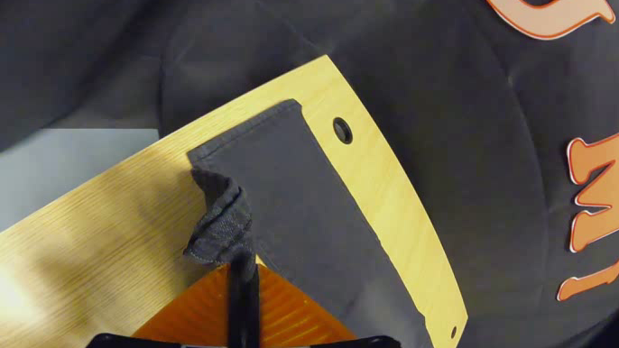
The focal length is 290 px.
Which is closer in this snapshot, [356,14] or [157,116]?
[356,14]

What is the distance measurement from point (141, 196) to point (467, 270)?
0.937 metres

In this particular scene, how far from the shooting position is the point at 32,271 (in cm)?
12.2

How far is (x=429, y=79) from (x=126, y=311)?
2.114ft

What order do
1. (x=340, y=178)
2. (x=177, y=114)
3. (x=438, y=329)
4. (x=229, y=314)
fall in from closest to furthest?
(x=229, y=314)
(x=340, y=178)
(x=438, y=329)
(x=177, y=114)

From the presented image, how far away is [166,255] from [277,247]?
0.131 metres

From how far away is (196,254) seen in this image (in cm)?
13.3

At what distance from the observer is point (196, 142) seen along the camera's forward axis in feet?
0.853

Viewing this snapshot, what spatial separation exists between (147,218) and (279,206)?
0.157 m

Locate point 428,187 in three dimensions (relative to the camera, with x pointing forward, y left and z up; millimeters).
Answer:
(706, -310, -46)

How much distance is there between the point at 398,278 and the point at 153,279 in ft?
1.479

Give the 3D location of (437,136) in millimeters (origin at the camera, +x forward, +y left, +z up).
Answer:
(610, -295, 87)

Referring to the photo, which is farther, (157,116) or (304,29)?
(157,116)

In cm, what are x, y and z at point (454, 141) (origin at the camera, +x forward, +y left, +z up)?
(59.4, -33.2, 7.2)

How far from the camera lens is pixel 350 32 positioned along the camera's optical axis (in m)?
0.555

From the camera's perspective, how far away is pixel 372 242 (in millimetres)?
471

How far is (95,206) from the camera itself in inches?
6.82

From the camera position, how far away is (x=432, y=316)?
2.003 ft

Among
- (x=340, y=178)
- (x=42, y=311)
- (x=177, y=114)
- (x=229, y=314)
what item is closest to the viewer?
(x=229, y=314)

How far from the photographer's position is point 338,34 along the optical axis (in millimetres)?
569

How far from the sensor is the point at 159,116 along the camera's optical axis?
913 millimetres

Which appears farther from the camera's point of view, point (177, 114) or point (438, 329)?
point (177, 114)

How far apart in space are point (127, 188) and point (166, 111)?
772mm
